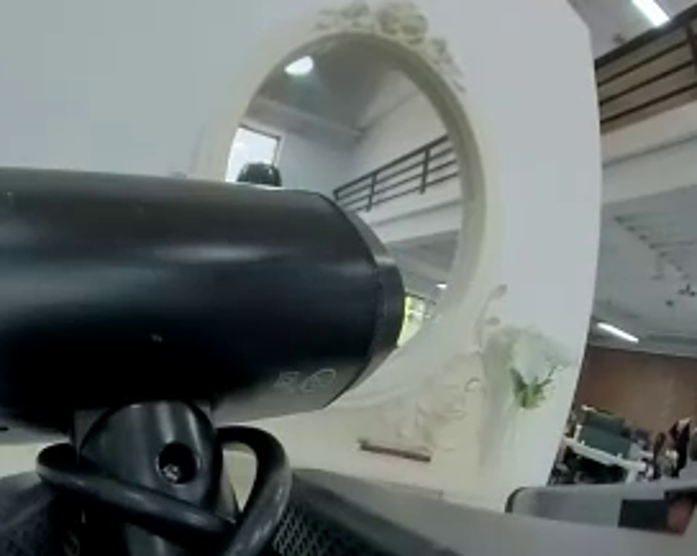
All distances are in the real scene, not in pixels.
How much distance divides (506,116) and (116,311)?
0.867 m

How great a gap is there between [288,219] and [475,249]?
2.229 ft

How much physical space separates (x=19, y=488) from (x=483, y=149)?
0.811m

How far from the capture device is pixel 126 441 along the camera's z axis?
77mm

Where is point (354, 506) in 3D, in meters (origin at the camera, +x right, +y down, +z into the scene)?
(0.005, 0.051, 0.084)

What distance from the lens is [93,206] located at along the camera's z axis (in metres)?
0.079

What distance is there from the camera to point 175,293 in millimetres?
87

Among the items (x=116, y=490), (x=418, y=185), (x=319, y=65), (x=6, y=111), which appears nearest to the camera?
(x=116, y=490)

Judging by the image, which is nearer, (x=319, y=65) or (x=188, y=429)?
(x=188, y=429)

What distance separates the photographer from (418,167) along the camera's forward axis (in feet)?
2.439

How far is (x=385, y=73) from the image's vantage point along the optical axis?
710 mm

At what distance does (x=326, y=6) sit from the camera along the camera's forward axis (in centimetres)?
62.8

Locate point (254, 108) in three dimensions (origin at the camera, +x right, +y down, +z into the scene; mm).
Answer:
(-128, -263, 566)

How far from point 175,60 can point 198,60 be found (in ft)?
0.129

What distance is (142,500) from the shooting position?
72 mm

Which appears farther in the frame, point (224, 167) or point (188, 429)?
point (224, 167)

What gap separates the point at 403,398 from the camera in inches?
25.81

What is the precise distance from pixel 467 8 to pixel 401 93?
28.1 cm

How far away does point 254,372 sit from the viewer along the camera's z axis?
103 mm

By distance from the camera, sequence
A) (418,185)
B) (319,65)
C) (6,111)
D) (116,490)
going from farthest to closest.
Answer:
(418,185), (319,65), (6,111), (116,490)

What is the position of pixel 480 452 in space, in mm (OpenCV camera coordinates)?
(258, 310, 728)

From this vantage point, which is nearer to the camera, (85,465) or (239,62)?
(85,465)

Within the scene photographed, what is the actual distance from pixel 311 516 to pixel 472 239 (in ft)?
2.367
